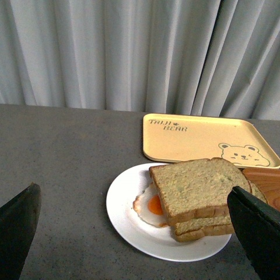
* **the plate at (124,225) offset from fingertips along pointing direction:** 16.1 centimeters.
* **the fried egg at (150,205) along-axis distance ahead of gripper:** 20.8 centimeters.
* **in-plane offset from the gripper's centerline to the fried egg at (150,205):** Right 5.6 centimeters, then down 21.4 centimeters.
